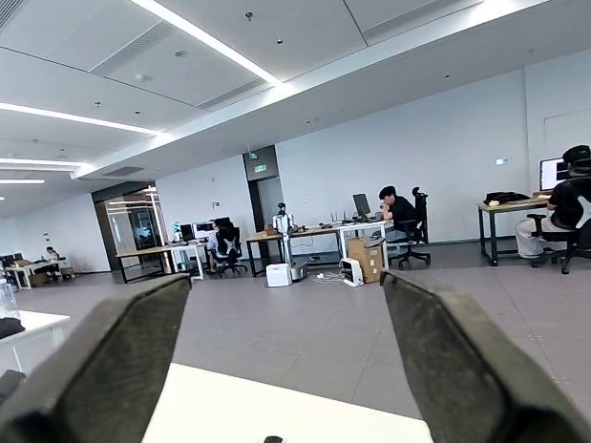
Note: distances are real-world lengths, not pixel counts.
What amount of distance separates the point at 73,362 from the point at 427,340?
78 millimetres

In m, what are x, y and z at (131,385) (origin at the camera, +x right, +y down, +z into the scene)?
(-0.038, 0.038, 0.064)

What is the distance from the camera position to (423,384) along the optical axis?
7.1 centimetres

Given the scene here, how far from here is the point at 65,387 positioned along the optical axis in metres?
0.052

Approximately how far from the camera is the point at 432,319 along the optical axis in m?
0.067

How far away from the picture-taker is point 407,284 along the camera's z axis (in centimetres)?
8.0

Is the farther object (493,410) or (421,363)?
(421,363)

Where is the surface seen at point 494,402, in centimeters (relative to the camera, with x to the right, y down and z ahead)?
(3.7, 3.4, 5.1)

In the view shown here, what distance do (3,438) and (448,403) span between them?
0.087 metres

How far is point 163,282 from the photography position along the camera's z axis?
8.0 cm

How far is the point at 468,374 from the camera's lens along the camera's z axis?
0.056m

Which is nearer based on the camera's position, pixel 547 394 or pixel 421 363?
pixel 547 394

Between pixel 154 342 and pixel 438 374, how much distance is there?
0.232 feet

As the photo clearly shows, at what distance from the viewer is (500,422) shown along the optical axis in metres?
0.050

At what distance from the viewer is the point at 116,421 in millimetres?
60

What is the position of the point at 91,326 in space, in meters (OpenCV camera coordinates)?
(-0.045, 0.023, 0.062)

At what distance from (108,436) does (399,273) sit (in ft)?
0.280

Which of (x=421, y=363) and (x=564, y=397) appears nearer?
(x=564, y=397)

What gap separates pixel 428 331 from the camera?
0.068 m
